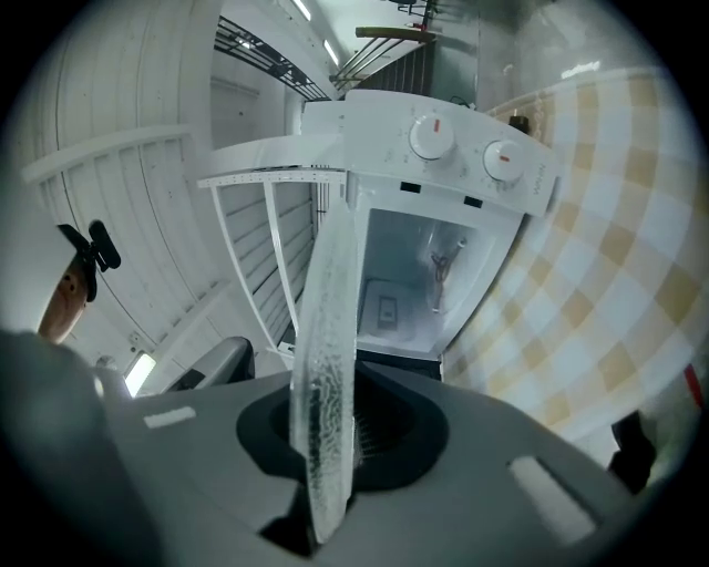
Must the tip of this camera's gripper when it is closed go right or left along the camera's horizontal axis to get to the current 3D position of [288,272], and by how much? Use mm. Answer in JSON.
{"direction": "left", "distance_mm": 432}

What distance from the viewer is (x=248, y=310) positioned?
8.311ft

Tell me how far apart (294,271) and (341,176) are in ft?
2.65

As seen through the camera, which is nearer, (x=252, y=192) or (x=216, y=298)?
(x=252, y=192)

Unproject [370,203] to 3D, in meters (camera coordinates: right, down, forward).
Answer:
(0.022, -0.097, 0.196)

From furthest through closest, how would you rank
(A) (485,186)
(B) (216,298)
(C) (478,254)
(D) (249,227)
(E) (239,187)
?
1. (B) (216,298)
2. (D) (249,227)
3. (E) (239,187)
4. (C) (478,254)
5. (A) (485,186)

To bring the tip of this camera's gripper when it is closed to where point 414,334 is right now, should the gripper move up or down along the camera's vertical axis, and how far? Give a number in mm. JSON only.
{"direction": "down", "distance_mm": 83}

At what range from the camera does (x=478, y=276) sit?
217 millimetres

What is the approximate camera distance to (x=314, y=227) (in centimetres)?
143.0

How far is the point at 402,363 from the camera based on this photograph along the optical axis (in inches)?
13.39

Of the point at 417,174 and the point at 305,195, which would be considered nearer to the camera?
the point at 417,174

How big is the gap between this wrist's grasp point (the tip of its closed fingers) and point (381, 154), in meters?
0.19

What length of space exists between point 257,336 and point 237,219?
2677 millimetres

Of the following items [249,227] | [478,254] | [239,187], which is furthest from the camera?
[249,227]

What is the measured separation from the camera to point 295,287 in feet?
4.29

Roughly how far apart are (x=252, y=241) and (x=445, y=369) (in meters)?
1.49

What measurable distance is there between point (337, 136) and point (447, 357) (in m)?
1.25

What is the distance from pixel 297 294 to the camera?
4.475 feet

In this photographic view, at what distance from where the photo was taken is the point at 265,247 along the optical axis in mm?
1434

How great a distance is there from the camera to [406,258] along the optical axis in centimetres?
50.6

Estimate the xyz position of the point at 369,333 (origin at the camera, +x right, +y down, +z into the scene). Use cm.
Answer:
(3.9, 12.5, 38.9)

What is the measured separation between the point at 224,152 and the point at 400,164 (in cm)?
169.3

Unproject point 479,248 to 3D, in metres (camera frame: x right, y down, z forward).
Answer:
(0.195, -0.051, 0.220)

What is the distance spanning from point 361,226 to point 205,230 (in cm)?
229.1

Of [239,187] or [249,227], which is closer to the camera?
[239,187]

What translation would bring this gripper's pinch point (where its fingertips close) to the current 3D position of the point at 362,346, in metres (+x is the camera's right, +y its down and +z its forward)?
(0.029, 0.092, 0.254)

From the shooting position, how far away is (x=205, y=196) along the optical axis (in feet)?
4.47
